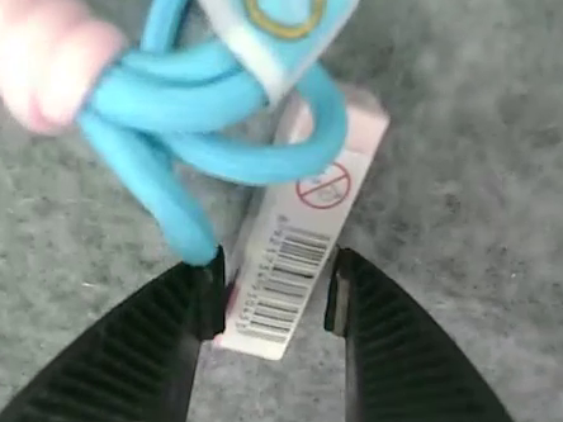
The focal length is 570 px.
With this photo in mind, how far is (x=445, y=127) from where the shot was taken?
0.116 metres

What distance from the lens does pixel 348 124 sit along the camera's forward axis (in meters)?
0.094

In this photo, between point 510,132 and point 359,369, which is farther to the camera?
point 510,132

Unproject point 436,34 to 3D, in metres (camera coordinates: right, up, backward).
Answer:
(0.029, 0.033, -0.107)

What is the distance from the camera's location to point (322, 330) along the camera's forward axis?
0.140 metres

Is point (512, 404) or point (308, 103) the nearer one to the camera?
point (308, 103)

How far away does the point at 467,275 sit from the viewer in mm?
132

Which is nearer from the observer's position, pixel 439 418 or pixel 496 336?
pixel 439 418

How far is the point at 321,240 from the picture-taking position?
111 millimetres

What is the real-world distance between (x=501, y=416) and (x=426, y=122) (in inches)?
2.21

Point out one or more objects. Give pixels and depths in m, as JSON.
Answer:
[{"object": "white paper tag", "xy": [289, 255], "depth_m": 0.112}]

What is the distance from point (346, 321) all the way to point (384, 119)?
40 millimetres

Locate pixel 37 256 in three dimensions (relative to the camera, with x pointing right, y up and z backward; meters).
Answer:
(-0.056, -0.010, -0.131)

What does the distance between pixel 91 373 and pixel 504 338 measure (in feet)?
0.315

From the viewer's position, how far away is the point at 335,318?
116 mm

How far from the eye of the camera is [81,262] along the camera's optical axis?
0.432ft

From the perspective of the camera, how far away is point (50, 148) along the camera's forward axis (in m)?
0.118
